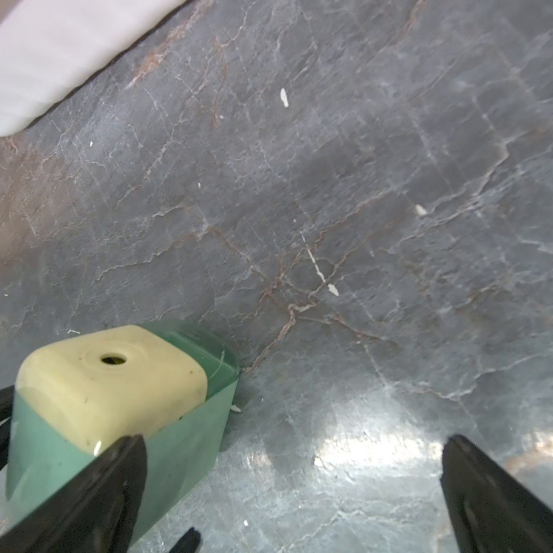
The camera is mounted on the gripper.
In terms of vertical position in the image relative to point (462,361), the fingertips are further down.
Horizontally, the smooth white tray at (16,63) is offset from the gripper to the left.
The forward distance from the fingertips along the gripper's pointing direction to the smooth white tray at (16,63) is 130 millimetres.
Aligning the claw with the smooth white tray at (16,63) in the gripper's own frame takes 149 millimetres to the left and 109 millimetres up.
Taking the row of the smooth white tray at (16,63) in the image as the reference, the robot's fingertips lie below it.
